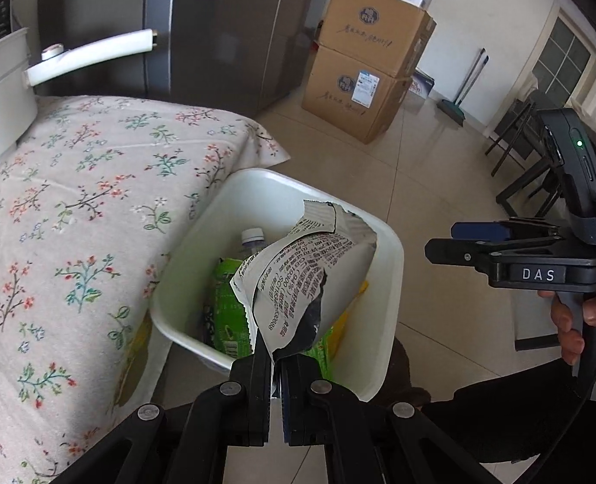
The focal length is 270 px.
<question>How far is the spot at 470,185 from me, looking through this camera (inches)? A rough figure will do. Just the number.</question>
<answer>44</answer>
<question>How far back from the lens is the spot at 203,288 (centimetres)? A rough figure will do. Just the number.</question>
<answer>30</answer>
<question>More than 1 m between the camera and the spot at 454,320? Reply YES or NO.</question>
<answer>NO</answer>
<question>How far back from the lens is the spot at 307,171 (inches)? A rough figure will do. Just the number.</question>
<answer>30</answer>
